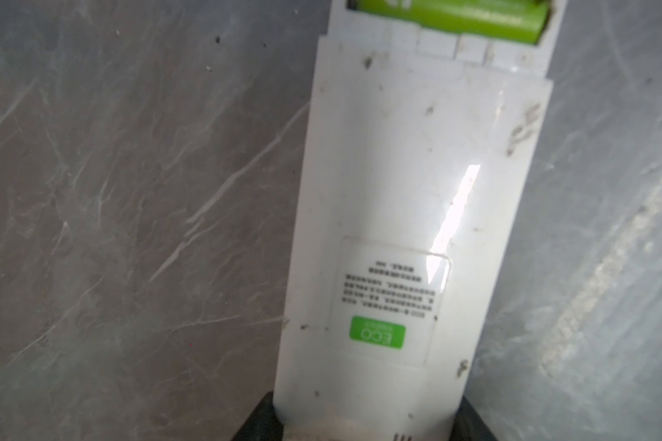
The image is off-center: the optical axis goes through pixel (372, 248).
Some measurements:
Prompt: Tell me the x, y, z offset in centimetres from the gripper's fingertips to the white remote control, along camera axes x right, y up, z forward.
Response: (0.9, 6.3, -2.4)

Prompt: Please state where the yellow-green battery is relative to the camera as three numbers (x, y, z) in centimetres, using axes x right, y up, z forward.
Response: (1.9, 4.9, 6.4)

